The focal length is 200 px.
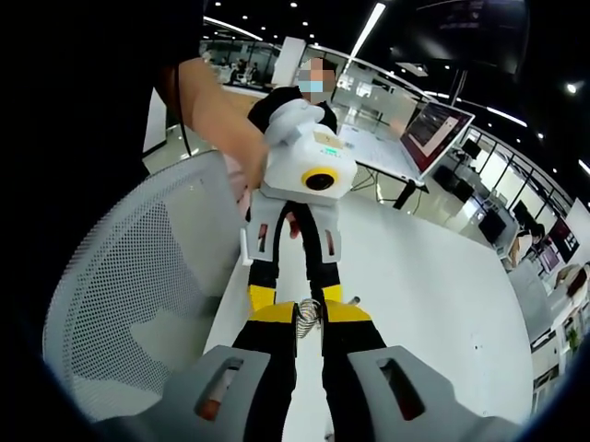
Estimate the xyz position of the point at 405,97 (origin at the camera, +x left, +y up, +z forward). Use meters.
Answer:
(-2.597, 3.068, 3.736)

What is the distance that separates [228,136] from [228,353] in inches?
8.90

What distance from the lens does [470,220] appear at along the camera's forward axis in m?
3.10

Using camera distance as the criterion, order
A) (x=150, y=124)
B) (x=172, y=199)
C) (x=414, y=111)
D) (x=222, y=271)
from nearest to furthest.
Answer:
(x=172, y=199), (x=222, y=271), (x=150, y=124), (x=414, y=111)

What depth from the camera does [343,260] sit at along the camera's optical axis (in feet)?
1.27

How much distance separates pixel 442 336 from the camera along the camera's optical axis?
0.28 m

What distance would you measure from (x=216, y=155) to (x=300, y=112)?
17.4 cm

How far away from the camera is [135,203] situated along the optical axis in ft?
0.49

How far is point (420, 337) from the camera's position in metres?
0.28

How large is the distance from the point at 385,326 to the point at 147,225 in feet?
1.28

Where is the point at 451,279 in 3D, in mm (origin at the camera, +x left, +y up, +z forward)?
(-438, -180, 432)

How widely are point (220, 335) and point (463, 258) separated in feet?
2.58

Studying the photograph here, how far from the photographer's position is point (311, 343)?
9.59 inches

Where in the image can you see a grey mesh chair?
(129, 275)

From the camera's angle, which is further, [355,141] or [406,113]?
[406,113]

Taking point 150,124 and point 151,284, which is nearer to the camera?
point 151,284

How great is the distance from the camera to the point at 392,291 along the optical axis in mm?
355

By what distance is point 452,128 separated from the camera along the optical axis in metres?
0.36
